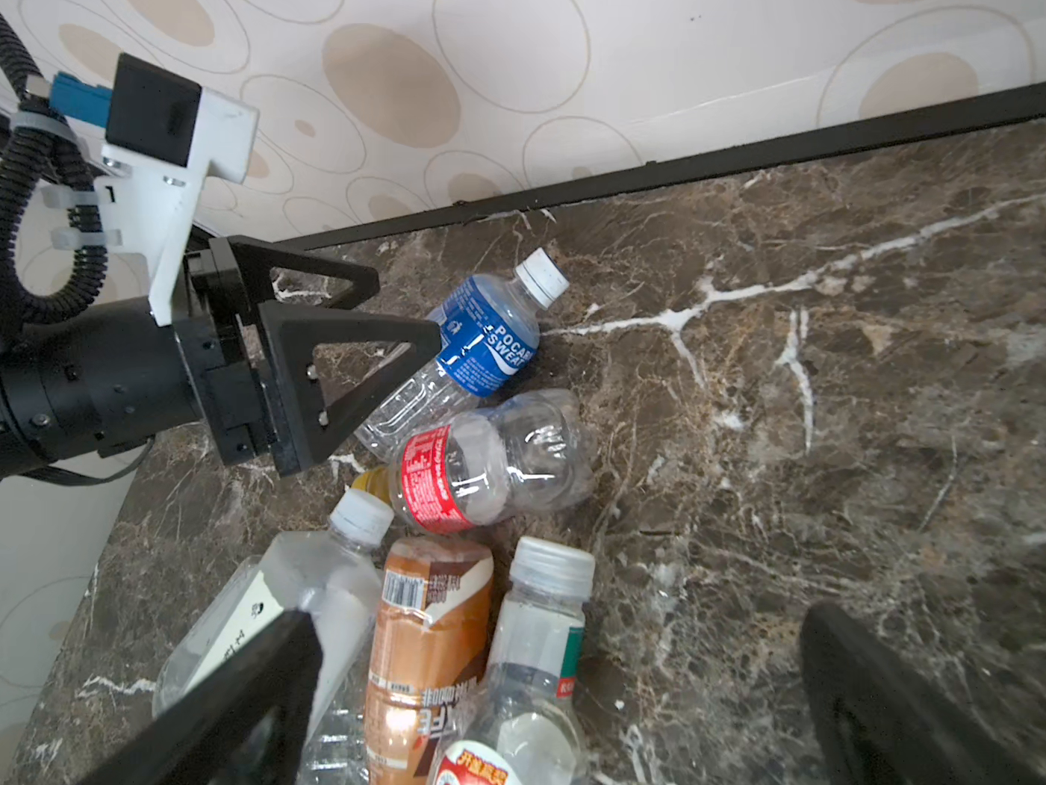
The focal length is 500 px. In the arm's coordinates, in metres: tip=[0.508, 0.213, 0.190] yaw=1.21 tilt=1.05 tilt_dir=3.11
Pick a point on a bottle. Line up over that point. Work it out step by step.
Bottle: at (487, 322)
Where the gripper would land: (741, 632)
Gap right in the picture ~ -0.107 m
Gap up in the picture ~ 0.153 m
Picture right, in the arm's axes = (cos(yaw), sin(yaw)) = (cos(1.21), sin(1.21)) = (0.353, 0.936)
Picture up, in the arm's axes = (-sin(yaw), cos(yaw)) = (-0.936, 0.353)
Move = gap right * picture right + gap up * picture up = -0.107 * (0.353, 0.936) + 0.153 * (-0.936, 0.353) = (-0.181, -0.046) m
Target = tip + move = (0.508, 0.213) + (-0.181, -0.046) = (0.327, 0.167) m
Distance to move = sqrt((-0.181)**2 + (-0.046)**2) = 0.187 m
Lined up already (within 0.02 m)? 0.187 >= 0.02, so no
